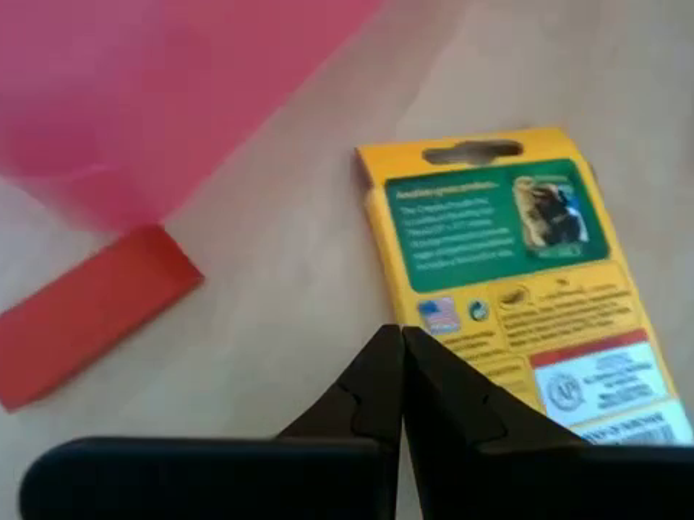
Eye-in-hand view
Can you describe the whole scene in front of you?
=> I see a pale surface with a yellow box on the right, its printed side with a green panel facing up, and a red block on the left. Something pink and translucent fills the upper left corner. My black gripper fingers reach in from the bottom edge.
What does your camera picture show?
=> It shows a yellow printed box, a red block and a pink translucent item on a pale surface, with my black gripper in the foreground.
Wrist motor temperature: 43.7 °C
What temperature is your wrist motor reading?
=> 43.7 °C
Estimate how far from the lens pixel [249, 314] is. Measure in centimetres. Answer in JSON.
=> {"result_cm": 12.3}
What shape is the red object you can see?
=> It is a rectangular block.
